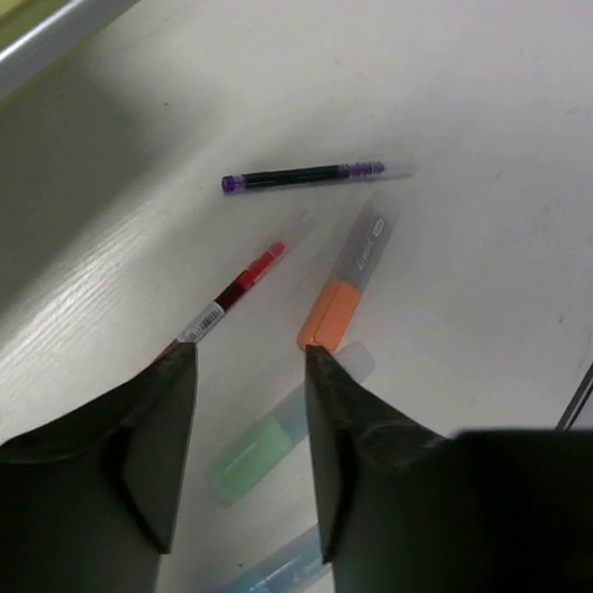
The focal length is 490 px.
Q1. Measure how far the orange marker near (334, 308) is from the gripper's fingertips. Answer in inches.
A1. 5.6 inches

